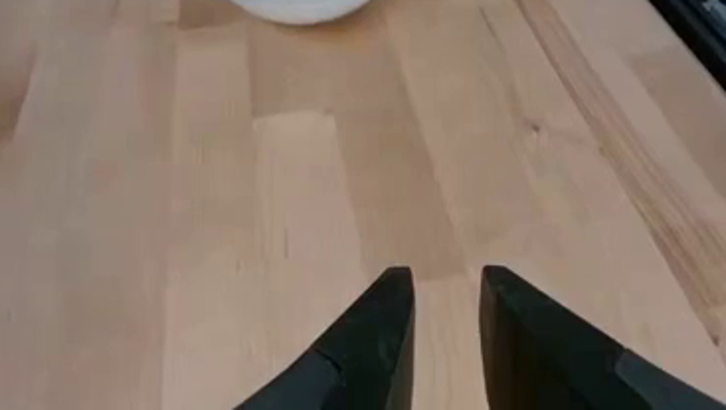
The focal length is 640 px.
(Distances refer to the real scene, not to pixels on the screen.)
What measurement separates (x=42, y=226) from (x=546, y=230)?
0.26m

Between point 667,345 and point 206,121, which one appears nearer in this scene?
point 667,345

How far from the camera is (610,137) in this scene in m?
0.35

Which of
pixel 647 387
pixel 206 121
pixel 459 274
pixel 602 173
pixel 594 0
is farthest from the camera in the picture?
pixel 594 0

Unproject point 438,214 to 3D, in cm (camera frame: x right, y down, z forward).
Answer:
(3.9, 0.5, 32.6)

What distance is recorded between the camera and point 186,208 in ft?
1.11

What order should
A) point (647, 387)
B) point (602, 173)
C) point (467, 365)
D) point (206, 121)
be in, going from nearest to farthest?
1. point (647, 387)
2. point (467, 365)
3. point (602, 173)
4. point (206, 121)

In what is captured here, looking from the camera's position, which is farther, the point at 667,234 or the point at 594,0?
the point at 594,0

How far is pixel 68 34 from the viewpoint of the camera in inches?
17.47

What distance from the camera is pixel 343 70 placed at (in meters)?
0.40

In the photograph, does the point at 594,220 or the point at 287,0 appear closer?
the point at 594,220

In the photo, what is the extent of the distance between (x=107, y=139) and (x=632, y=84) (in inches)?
12.39

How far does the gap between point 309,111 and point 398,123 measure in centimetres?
5.4

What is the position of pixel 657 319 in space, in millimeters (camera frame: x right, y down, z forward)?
(131, 51, 282)

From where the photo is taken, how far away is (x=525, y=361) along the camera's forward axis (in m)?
0.08

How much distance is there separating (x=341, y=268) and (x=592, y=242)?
123mm

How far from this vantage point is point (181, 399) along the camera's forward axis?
0.27 m

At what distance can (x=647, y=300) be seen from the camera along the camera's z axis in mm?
289

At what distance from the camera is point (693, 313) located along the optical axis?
28.3 centimetres

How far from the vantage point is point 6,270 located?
0.32 m

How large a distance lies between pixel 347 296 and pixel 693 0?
1.071 feet

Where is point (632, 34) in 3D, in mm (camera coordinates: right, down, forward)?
(180, -113, 416)

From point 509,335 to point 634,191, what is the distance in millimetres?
273
